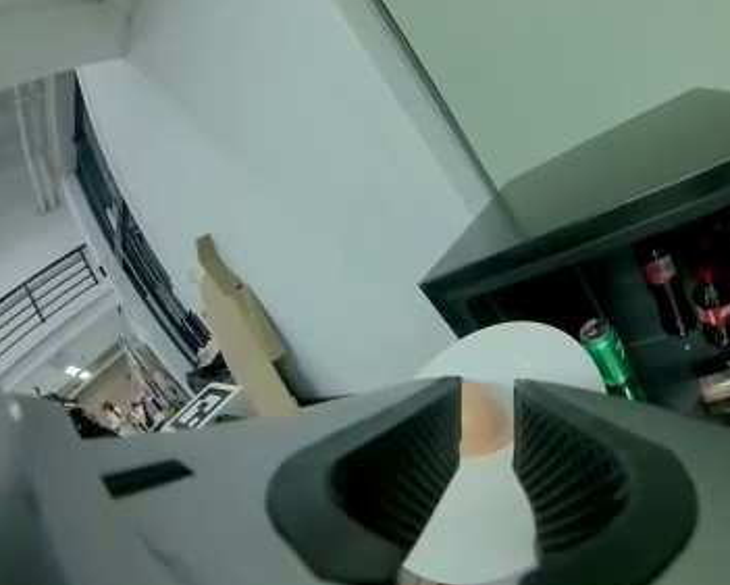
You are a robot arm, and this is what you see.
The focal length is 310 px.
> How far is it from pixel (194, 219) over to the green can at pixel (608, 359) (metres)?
1.91 metres.
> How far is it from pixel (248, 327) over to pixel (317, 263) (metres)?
0.68 metres.
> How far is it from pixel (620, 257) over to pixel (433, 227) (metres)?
0.50 metres.
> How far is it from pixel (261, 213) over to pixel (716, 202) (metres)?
1.36 metres.
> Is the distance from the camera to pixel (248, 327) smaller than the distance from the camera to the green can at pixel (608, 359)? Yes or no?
No.
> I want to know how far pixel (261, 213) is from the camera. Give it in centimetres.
128 centimetres.
